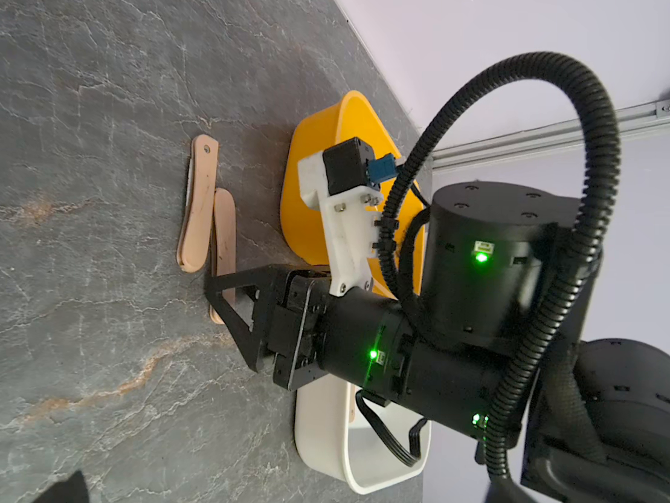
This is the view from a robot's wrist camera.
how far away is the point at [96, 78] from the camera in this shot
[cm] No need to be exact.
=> 24 cm
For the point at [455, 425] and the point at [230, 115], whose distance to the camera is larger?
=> the point at [230, 115]
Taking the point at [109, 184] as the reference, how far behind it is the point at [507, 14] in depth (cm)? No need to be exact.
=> 37 cm
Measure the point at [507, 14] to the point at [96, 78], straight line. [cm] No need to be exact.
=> 56 cm
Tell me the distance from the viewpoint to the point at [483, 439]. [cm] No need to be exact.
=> 20 cm
